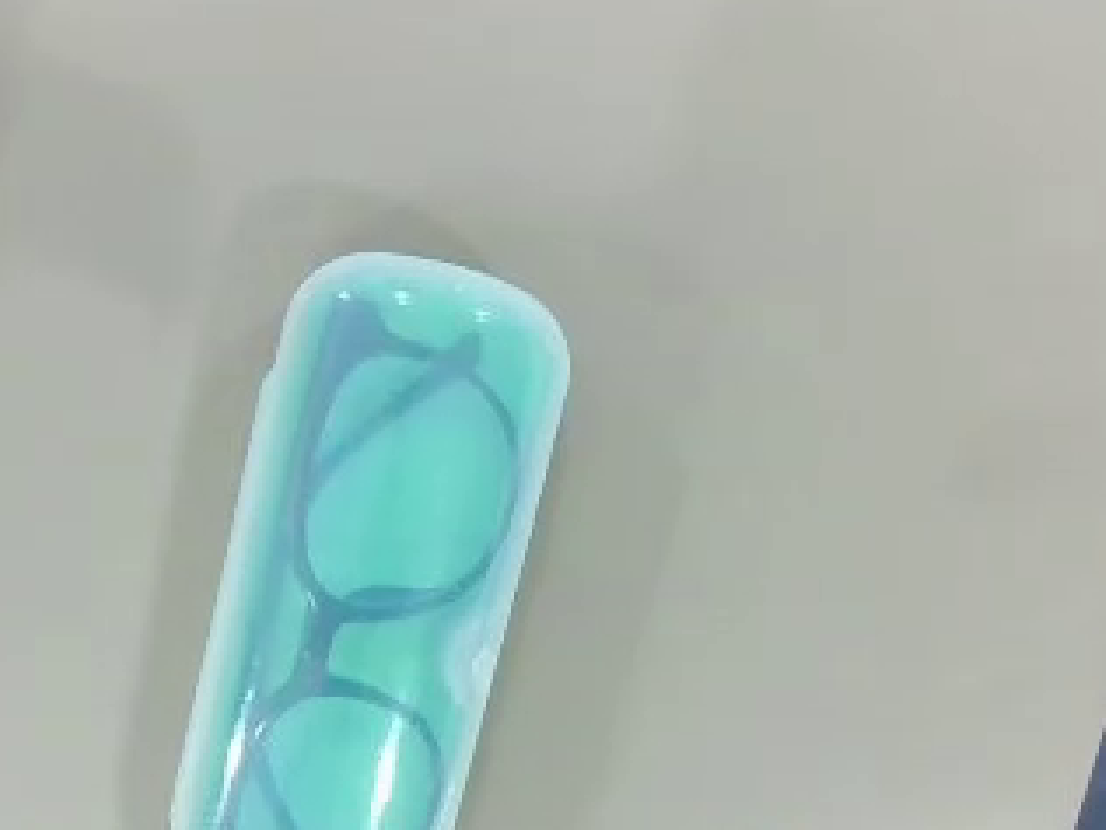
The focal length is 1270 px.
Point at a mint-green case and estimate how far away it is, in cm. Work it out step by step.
Location: (369, 628)
Endpoints: (218, 589), (499, 660)
Size in pixels = √((499 - 218)² + (660 - 589)²) = 290 px
Real size ≈ 6.2 cm
Distance = focal length × real size / size in pixels = 1270 × 6.2 / 290 = 27.2 cm
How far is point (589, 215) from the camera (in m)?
0.275
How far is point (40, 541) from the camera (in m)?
0.277
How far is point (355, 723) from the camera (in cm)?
26.5
